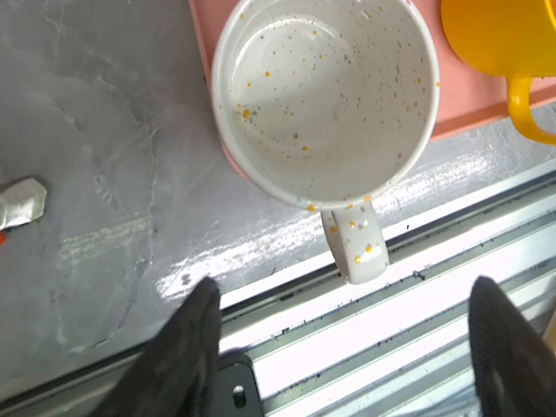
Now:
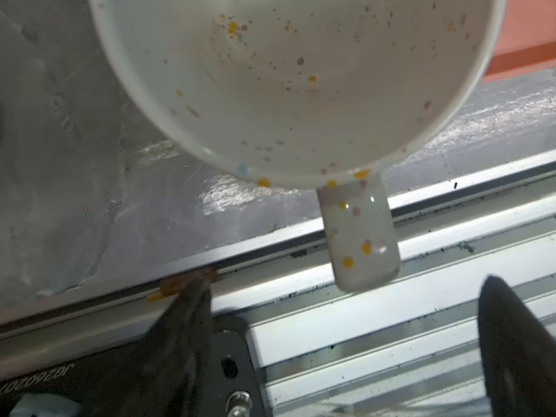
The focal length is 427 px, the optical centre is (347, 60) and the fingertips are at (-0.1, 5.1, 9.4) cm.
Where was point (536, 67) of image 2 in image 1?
[458, 131]
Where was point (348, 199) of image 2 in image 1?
[354, 219]
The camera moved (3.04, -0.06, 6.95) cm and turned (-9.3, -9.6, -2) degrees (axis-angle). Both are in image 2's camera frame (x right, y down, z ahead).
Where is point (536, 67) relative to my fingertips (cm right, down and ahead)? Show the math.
In image 1: (458, 131)
Lens distortion: small
Without the rotation = (458, 131) rotated by (9.3, 9.6, 2) degrees = (535, 68)
Disparity in x = 535 − 536 = -1 px, too small to triangulate
Estimated depth ≈ 19.1 cm
Right of the camera = (x − centre x) × depth ÷ focal length = (536 − 347) × 19.1 ÷ 427 = 8.5 cm
Down from the camera = (y − centre y) × depth ÷ focal length = (67 − 60) × 19.1 ÷ 427 = 0.3 cm
Offset = (right, down, depth) − fingertips = (8.5, 0.3, 19.1) − (-0.1, 5.1, 9.4) = (8.6, -4.8, 9.7) cm
Between the fingers? no
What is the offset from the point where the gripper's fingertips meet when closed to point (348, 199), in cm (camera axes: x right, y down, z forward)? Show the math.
In image 1: (354, 219)
Lens distortion: small
Without the rotation = (354, 219) rotated by (9.3, 9.6, 2) degrees = (420, 147)
Disparity in x = 420 − 348 = 72 px
Pixels from centre = 420 − 347 = 73 px
Depth = (focal length × move right − pixels from centre × move ahead) ÷ disparity = (427 × 3.04 − 73 × 6.95) ÷ 72 = (1298.08 − 507.35) ÷ 72 = 790.73 ÷ 72 = 11.0 cm
Right of the camera ≈ 0.0 cm
Down from the camera ≈ 3.3 cm
Offset = (right, down, depth) − fingertips = (0.0, 3.3, 11.0) − (-0.1, 5.1, 9.4) = (0.1, -1.8, 1.6) cm
Between the fingers? no
